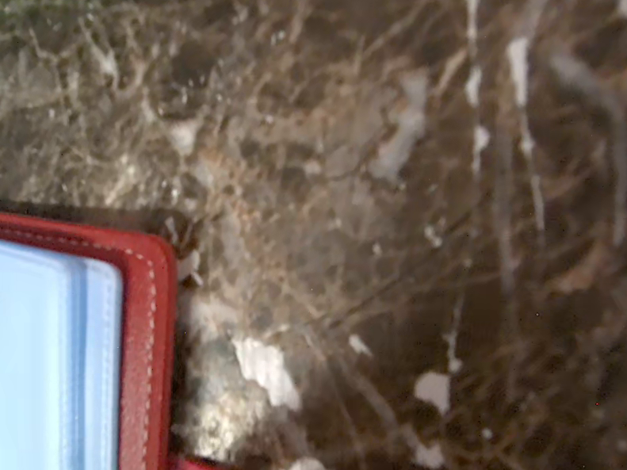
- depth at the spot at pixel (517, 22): 8.3 cm
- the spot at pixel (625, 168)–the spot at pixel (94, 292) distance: 8.2 cm
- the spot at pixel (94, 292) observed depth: 8.9 cm
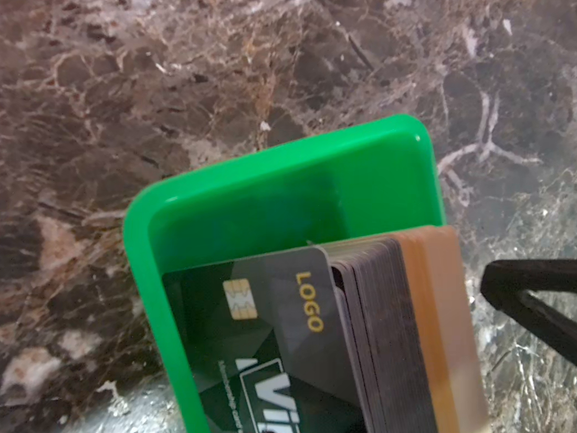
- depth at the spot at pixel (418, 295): 11.2 cm
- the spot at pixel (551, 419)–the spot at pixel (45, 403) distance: 26.6 cm
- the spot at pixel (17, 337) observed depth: 9.9 cm
